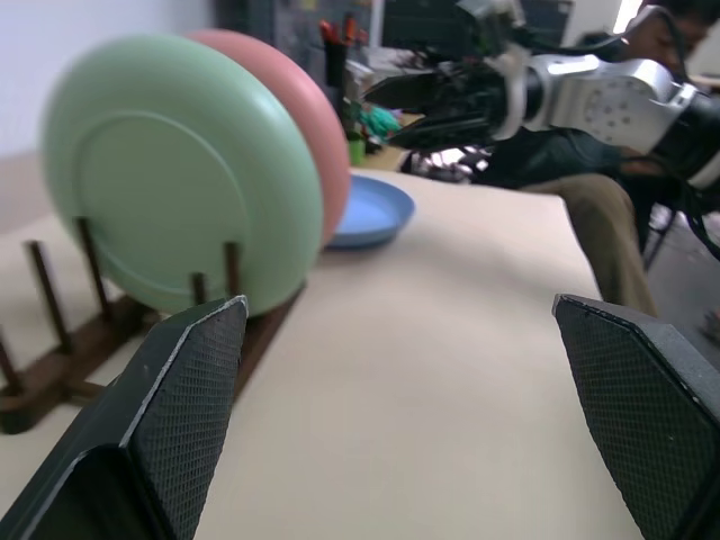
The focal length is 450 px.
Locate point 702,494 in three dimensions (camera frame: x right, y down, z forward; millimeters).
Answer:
(47, 30, 61)

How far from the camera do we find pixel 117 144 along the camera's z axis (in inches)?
9.89

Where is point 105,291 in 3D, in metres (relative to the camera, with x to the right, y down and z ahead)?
(-0.172, 0.012, 0.301)

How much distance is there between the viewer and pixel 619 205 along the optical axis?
0.876 metres

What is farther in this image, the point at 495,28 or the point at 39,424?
the point at 495,28

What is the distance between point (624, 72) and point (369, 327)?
0.934ft

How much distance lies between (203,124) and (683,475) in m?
0.240

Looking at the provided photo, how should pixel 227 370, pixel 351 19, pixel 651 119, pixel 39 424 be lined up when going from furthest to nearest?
pixel 351 19 > pixel 651 119 > pixel 39 424 > pixel 227 370

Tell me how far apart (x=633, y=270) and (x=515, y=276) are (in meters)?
0.538

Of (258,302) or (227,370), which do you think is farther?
(258,302)

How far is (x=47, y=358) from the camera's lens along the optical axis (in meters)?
0.278

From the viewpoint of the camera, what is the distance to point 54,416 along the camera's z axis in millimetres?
260

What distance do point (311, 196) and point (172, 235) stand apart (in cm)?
9.0

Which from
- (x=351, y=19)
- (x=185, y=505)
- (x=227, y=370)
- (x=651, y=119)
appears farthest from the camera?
(x=351, y=19)

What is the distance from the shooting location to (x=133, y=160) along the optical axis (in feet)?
0.834

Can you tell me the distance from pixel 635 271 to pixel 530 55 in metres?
0.648

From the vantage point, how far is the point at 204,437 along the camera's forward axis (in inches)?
2.94

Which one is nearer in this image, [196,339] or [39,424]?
[196,339]

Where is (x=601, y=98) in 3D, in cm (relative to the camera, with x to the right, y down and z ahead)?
(19.4, -14.2, 35.9)

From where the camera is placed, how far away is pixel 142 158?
0.827 feet

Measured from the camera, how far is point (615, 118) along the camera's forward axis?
0.361 metres

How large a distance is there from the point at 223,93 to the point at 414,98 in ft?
0.662

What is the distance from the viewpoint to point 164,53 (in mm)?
230
